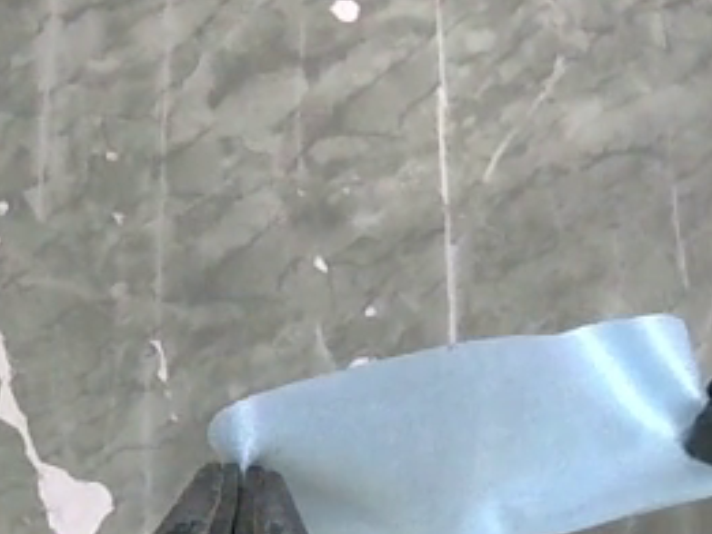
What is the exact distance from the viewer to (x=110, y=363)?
0.249 metres

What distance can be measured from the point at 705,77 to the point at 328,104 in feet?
0.407

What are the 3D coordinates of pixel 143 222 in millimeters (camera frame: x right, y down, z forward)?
(-52, -11, 257)

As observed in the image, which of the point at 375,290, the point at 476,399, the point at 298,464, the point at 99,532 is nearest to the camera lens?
the point at 298,464

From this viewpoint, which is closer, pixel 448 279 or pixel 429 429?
pixel 429 429

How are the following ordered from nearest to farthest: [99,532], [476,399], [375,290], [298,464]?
[298,464], [476,399], [99,532], [375,290]

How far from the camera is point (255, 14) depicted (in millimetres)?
278

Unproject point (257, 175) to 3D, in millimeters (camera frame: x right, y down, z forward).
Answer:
(-25, -23, 271)

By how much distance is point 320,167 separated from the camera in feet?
0.913

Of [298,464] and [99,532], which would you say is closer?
[298,464]

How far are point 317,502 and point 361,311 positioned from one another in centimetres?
11.7

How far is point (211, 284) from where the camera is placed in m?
0.262

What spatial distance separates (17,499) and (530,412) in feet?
0.394

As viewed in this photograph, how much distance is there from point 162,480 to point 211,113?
92 millimetres

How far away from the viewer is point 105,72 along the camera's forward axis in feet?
0.853

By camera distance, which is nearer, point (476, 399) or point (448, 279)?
point (476, 399)

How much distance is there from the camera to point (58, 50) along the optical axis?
0.257m

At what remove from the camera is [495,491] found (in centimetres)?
18.3

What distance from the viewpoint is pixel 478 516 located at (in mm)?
181

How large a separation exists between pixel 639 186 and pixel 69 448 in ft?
0.585

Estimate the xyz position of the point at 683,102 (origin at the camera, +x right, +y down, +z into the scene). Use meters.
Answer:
(0.097, -0.048, 0.329)

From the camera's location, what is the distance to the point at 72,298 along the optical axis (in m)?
0.248

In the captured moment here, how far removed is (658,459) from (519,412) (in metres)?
0.033
